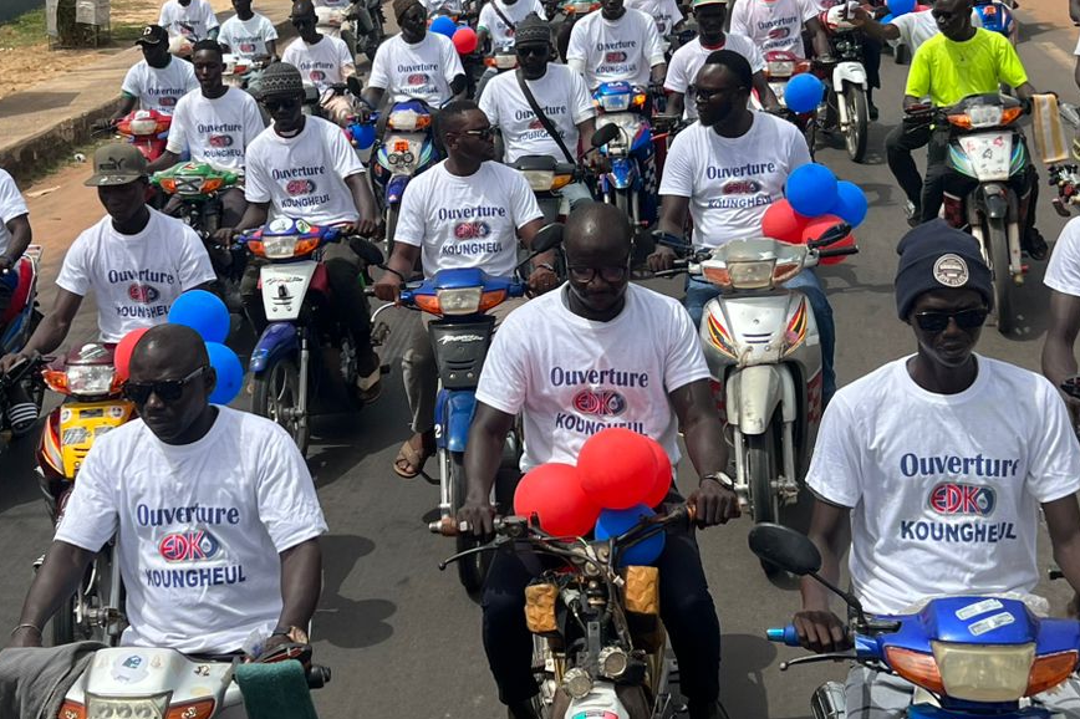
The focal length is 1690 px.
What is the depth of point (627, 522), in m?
4.590
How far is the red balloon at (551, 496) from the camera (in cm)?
450.8
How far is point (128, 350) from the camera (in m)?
6.555
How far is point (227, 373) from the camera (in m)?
6.270
